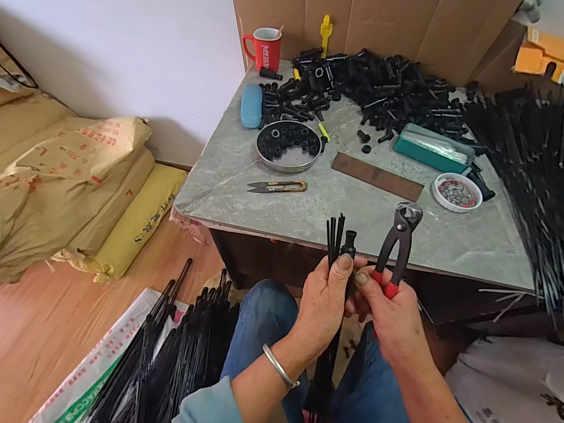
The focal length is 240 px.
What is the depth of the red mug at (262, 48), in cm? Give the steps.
Endpoints: (259, 27), (259, 71)
True size ≈ 12.4 cm
Size in pixels = 71 - 27 = 44 px
Depth = focal length × true size / size in pixels = 240 × 12.4 / 44 = 67.6 cm
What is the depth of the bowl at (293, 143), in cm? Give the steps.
Endpoints: (255, 145), (322, 145)
True size ≈ 14.6 cm
Size in pixels = 322 - 255 = 67 px
Depth = focal length × true size / size in pixels = 240 × 14.6 / 67 = 52.3 cm
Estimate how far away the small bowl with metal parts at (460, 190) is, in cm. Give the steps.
Endpoints: (432, 192), (481, 192)
True size ≈ 9.9 cm
Size in pixels = 481 - 432 = 49 px
Depth = focal length × true size / size in pixels = 240 × 9.9 / 49 = 48.5 cm
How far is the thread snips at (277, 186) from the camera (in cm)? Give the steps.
Endpoints: (250, 188), (307, 186)
True size ≈ 11.4 cm
Size in pixels = √((307 - 250)² + (188 - 186)²) = 57 px
Depth = focal length × true size / size in pixels = 240 × 11.4 / 57 = 48.0 cm
